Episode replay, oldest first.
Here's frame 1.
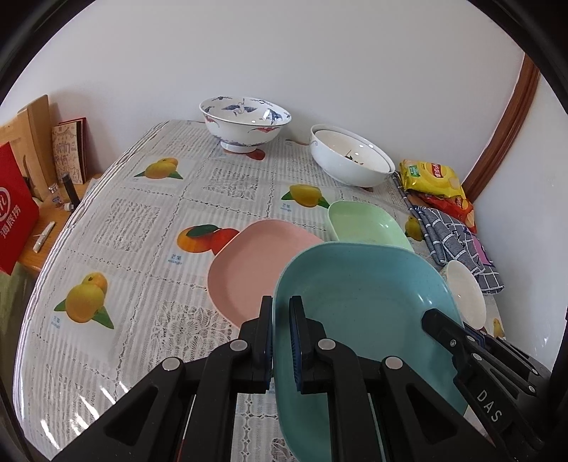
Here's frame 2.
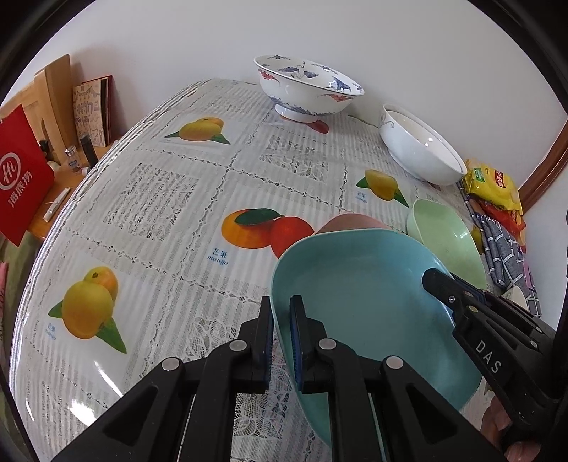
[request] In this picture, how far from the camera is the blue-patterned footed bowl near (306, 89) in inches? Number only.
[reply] 8.7
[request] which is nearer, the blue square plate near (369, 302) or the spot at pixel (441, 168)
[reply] blue square plate near (369, 302)
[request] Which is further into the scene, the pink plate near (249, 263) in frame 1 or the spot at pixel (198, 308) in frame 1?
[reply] pink plate near (249, 263) in frame 1
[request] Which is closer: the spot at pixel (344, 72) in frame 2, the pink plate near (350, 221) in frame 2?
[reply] pink plate near (350, 221) in frame 2
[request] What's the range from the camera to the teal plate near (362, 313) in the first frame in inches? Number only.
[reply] 5.7
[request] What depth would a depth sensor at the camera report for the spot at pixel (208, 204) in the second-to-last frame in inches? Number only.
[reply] 11.3
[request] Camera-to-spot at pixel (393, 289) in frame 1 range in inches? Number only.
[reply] 6.0
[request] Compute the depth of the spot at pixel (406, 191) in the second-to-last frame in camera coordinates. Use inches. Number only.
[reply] 18.6
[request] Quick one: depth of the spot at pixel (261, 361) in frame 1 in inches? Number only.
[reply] 2.9
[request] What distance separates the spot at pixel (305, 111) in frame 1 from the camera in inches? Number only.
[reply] 17.7
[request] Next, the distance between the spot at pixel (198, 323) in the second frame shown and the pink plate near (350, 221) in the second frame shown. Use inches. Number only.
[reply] 5.6
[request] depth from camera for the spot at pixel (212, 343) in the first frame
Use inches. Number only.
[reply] 7.2
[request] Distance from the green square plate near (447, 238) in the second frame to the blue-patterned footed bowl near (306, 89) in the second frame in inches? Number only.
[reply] 11.2
